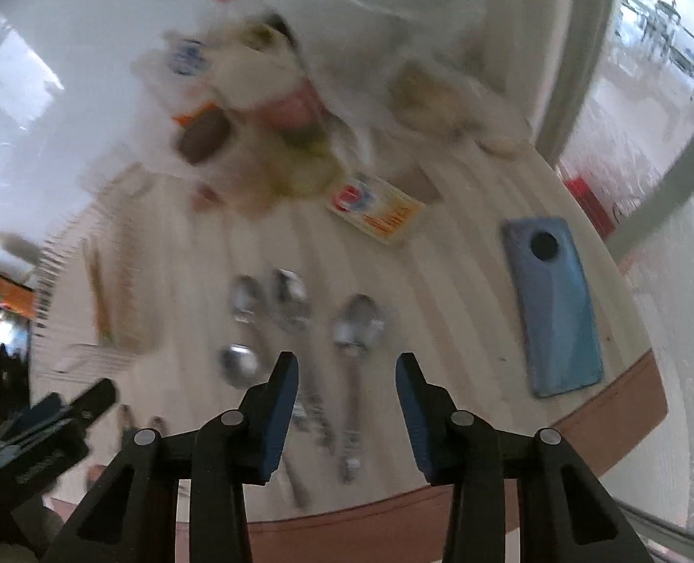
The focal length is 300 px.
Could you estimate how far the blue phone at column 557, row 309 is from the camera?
20.6 cm

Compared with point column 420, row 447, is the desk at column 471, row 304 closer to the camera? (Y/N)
N

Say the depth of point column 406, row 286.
24.9 cm

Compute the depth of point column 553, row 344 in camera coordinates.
19.9 cm

